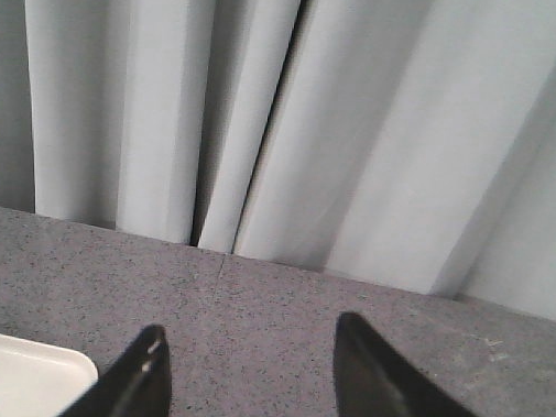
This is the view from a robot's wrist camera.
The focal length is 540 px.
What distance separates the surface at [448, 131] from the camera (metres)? 0.554m.
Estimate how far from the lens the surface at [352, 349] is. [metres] 0.097m.
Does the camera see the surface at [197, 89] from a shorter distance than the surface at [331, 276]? Yes.
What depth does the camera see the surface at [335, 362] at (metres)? 0.111m.
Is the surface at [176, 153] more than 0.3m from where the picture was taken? Yes.
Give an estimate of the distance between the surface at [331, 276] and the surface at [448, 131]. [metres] 0.210m.
